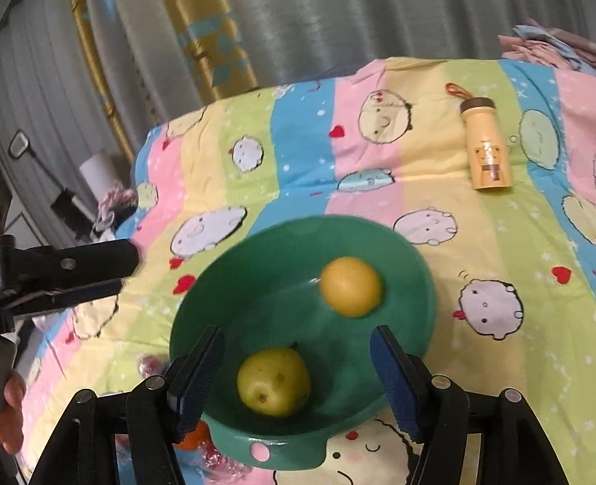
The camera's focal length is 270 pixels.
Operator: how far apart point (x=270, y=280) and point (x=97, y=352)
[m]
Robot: About 0.318m apart.
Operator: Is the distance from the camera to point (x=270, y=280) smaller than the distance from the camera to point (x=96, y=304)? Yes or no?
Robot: Yes
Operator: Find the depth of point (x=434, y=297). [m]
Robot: Its depth is about 0.150m.
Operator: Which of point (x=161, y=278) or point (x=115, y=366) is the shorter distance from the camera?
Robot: Closer: point (x=115, y=366)
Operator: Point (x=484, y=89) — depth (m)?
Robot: Its depth is about 0.315m.
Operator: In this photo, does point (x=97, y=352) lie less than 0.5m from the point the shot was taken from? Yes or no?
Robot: Yes
